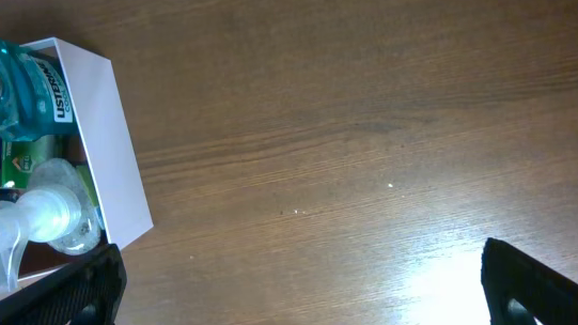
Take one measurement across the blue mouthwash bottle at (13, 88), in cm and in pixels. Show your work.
True span ≈ 7.4 cm
Edge pixels: (13, 44), (13, 140)
Apparent span = 140 - 44 = 96 px
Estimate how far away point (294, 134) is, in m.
0.38
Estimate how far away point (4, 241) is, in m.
0.22
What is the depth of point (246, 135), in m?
0.38
